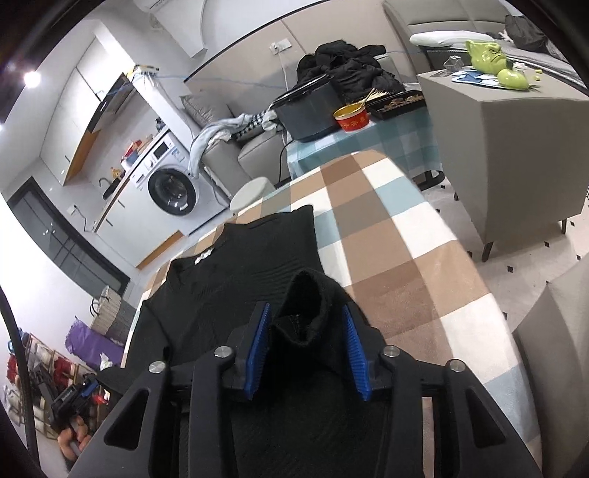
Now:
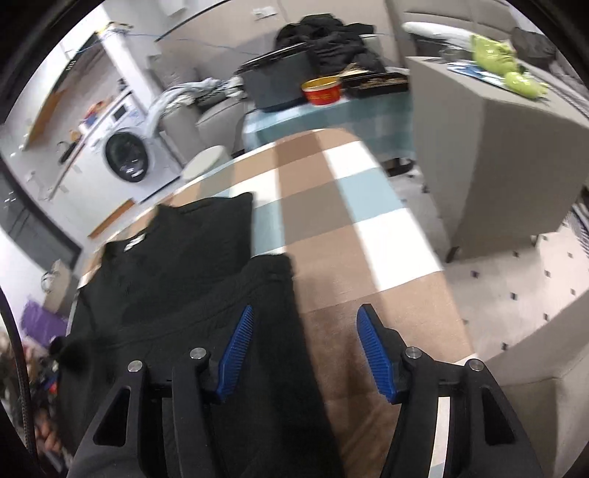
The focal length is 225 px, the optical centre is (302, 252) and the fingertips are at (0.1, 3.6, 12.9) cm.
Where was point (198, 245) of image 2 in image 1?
[271, 248]
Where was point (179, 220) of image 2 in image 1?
[247, 233]
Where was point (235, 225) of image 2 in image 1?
[301, 230]
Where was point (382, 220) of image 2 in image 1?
[413, 214]
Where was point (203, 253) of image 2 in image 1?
[276, 254]
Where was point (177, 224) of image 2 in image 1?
[246, 237]
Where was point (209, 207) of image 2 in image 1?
[275, 221]
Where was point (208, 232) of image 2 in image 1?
[275, 239]
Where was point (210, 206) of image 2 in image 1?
[276, 220]
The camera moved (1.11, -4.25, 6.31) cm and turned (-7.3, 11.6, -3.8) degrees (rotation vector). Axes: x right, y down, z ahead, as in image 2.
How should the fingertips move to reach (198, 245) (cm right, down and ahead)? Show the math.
In image 1: (271, 248)
Lens distortion: small
Corrected for the turn = (271, 248) rotated by (7.3, -11.6, 3.8) degrees = (223, 214)
Shift in y = 214 - 245 = -31 px
Pixels from centre = 214 - 252 = -38 px
Depth = (focal length · move down - pixels from centre · move ahead) / shift = (225 · (-4.25) - (-38) · 6.31) / (-31) = (-956.25 - (-239.78)) / (-31) = -716.47 / (-31) = 23.1 cm
Right of the camera ≈ -11.6 cm
Down from the camera ≈ -0.7 cm
Offset = (right, down, depth) - fingertips = (-11.6, -0.7, 23.1) - (0.1, 3.6, 12.9) = (-11.7, -4.3, 10.2) cm
Would closing now pinch that exact spot? no
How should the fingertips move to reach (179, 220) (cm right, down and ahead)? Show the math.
In image 1: (247, 233)
Lens distortion: too large to triangulate
Depth ≈ 28.0 cm
Right of the camera ≈ -17.4 cm
Down from the camera ≈ -4.5 cm
Offset = (right, down, depth) - fingertips = (-17.4, -4.5, 28.0) - (0.1, 3.6, 12.9) = (-17.5, -8.1, 15.1) cm
Would closing now pinch that exact spot? no
